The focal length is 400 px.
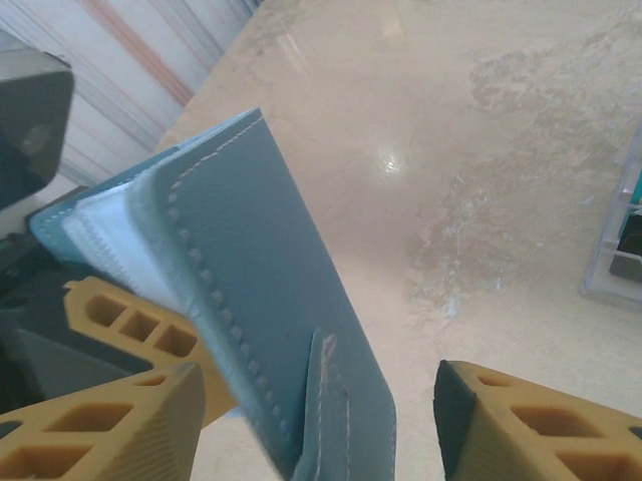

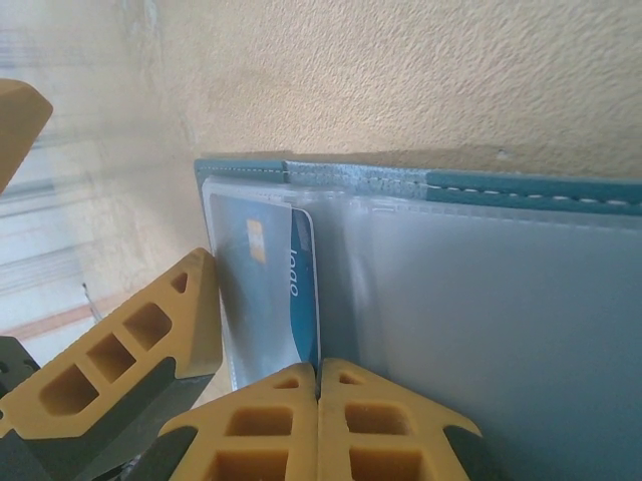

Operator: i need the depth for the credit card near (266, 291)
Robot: Looks like 11.5 centimeters.
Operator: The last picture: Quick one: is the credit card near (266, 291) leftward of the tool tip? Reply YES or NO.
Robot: YES
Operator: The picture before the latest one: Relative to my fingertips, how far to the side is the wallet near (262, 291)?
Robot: Looks like 1.4 centimeters left.
